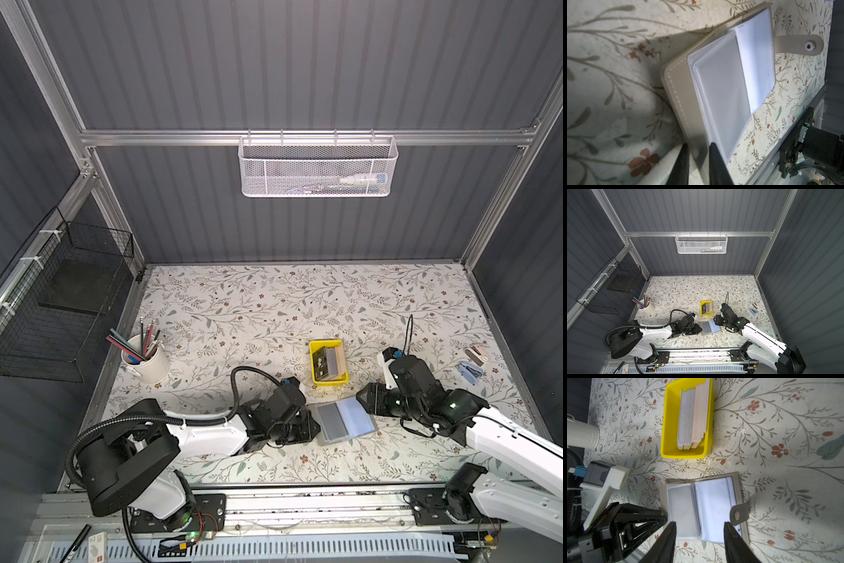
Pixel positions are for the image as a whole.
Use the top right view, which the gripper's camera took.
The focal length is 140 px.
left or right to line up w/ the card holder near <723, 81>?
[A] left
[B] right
[B]
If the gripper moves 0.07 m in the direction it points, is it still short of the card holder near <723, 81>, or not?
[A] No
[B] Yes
[A]
